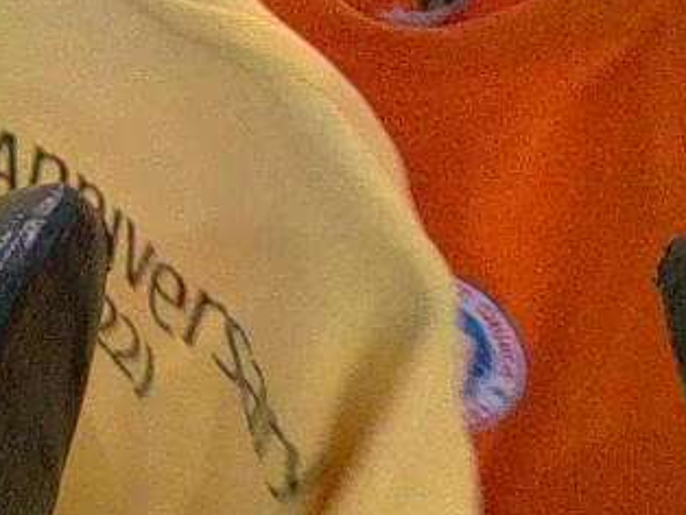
### camera to the spot at (92,210) distance pls
Use centimeters. Leave out the unit.
9.5

### What distance is there between the spot at (88,297) and the spot at (92,210), in centimeters? Leave out the unit.
1.0

### What's the distance from my viewpoint to the spot at (232,25), in centimeters? Leave out the unit.
17.6

### What is the range offset of the spot at (671,3) behind the spot at (88,297), in centimeters? Leave out the unit.
16.2

